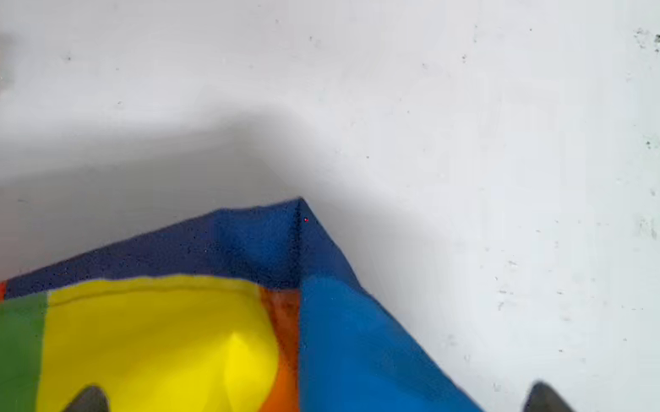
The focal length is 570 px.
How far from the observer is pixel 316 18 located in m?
0.282

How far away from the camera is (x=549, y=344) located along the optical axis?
12.79 inches

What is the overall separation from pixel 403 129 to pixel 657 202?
18.0 centimetres

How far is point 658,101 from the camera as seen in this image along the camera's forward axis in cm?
37.4

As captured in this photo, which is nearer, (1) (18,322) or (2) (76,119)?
(1) (18,322)

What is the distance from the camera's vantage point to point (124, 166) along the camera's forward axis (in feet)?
0.799

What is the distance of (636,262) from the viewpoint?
354 millimetres

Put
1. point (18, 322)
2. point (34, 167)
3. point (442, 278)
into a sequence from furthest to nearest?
point (442, 278) → point (34, 167) → point (18, 322)

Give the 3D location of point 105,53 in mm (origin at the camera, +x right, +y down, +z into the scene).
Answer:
(-100, -64, 242)

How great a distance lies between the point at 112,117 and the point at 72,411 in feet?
0.569

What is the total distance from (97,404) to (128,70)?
0.180m

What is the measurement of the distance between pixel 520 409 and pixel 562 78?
175 millimetres

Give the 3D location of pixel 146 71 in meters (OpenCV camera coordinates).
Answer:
(-0.083, -0.058, 0.248)

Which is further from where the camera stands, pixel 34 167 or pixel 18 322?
pixel 34 167

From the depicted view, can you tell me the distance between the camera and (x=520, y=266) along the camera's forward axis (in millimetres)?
321

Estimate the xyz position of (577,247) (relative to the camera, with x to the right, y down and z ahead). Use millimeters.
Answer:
(139, 19, 337)

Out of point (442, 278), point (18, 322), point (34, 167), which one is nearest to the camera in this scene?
point (18, 322)

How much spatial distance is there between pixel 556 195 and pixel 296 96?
0.163 metres

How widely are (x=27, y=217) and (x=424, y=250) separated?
0.600ft

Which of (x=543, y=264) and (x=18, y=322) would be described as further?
(x=543, y=264)

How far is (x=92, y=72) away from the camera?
24.0 centimetres

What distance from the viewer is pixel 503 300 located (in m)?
0.315

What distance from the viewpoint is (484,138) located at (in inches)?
12.53
